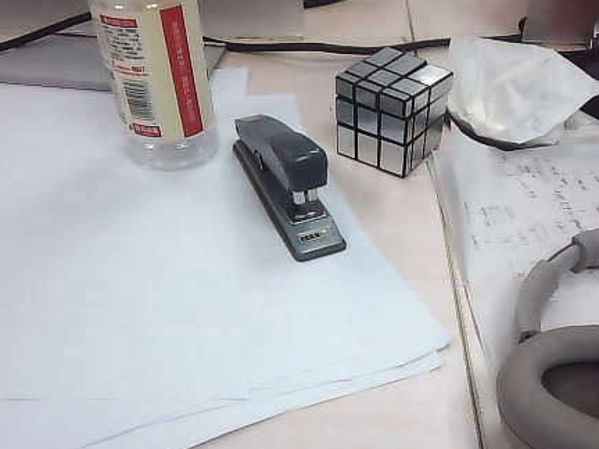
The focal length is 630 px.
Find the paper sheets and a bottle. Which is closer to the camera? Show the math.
Paper sheets: pixel (118, 329), depth: about 33.6 cm
Bottle: pixel (155, 67), depth: about 38.5 cm
Comparison: 33.6 < 38.5
Closer to the camera: paper sheets
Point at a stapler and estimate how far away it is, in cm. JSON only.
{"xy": [286, 185], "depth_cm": 37.5}
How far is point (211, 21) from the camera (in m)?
0.585
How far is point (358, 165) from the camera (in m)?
0.451
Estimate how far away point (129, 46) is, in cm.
37.6
